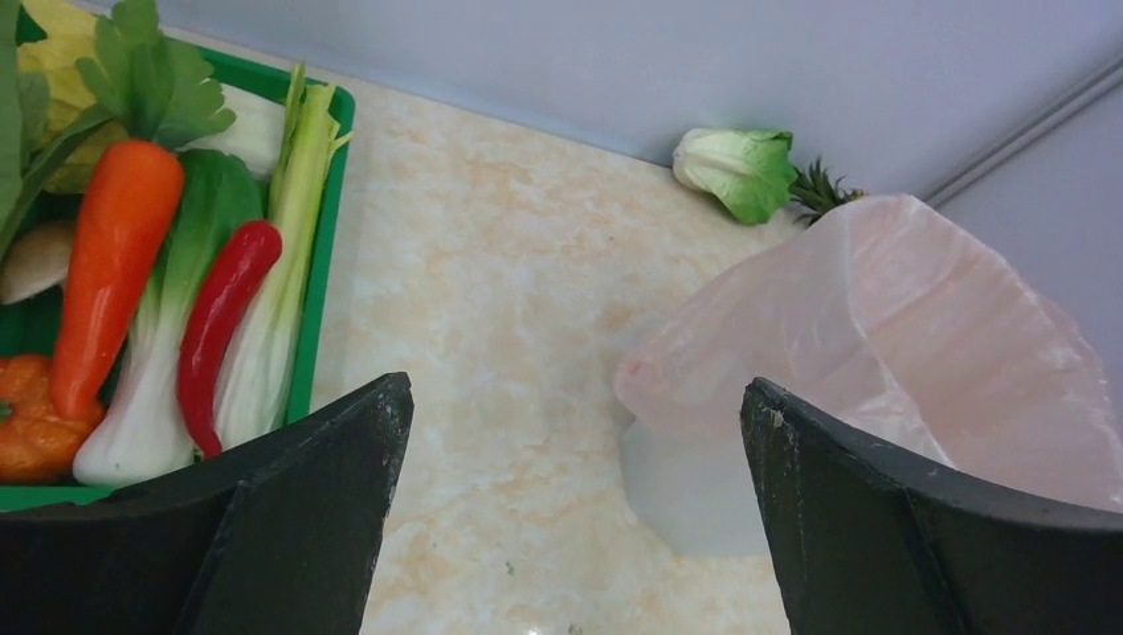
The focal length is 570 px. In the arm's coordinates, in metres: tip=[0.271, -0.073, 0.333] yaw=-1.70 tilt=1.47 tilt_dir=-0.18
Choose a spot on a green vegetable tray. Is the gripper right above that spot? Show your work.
Green vegetable tray: at (29, 318)
Where the gripper would land: (373, 581)
Error right in the picture ≈ -0.241 m
Error up in the picture ≈ 0.133 m
Picture right, in the arm's axes = (cos(yaw), sin(yaw)) = (cos(-1.70), sin(-1.70)) = (-0.129, -0.992)
Picture up, in the arm's axes = (-sin(yaw), cos(yaw)) = (0.992, -0.129)
Move = error right × picture right + error up × picture up = -0.241 × (-0.129, -0.992) + 0.133 × (0.992, -0.129) = (0.163, 0.222) m
Goal = tip + move = (0.271, -0.073) + (0.163, 0.222) = (0.434, 0.149) m
Length of the move = √(0.163² + 0.222²) = 0.275 m
Lined up (within 0.02 m)? 0.275 ≥ 0.02, so no
